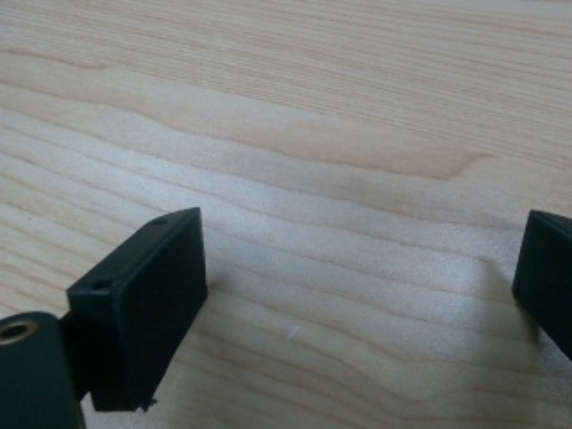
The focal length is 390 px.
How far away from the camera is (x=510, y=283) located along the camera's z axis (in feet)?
0.351

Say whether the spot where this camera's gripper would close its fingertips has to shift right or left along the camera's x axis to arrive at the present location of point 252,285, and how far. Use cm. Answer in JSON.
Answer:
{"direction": "left", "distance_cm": 2.9}

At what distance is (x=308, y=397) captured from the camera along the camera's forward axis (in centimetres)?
10.3

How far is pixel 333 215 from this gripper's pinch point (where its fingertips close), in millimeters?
14

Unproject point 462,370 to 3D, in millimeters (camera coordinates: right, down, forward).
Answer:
(47, 42, 100)

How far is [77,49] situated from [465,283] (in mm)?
174

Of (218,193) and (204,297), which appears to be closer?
(204,297)

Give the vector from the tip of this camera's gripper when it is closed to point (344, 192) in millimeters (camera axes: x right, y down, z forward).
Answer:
(0, -14, 15)

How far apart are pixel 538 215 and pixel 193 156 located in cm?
10.7

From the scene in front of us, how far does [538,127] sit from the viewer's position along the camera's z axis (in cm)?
12.5

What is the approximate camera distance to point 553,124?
0.125 meters

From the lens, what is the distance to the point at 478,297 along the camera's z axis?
10.7 cm

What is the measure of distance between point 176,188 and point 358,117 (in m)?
0.068

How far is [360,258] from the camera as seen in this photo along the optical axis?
116mm

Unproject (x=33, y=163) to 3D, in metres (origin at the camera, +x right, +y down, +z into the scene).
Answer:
(-0.089, -0.018, 0.146)

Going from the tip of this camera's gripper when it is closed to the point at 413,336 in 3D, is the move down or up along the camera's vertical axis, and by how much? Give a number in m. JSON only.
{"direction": "down", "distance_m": 0.028}

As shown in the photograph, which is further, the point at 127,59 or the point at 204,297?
the point at 127,59

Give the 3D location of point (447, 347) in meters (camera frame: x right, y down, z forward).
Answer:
(0.044, 0.037, 0.103)

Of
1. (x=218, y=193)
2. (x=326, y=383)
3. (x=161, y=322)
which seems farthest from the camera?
(x=218, y=193)

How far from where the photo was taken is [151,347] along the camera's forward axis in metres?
0.073

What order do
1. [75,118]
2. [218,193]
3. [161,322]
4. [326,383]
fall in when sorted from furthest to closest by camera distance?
1. [75,118]
2. [218,193]
3. [326,383]
4. [161,322]

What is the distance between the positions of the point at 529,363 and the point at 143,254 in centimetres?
10.0

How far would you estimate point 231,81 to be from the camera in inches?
5.91

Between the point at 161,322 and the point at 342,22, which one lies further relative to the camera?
the point at 342,22

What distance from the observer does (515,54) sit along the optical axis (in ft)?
0.454

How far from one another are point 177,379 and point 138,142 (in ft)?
0.271

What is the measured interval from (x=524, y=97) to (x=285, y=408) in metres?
0.129
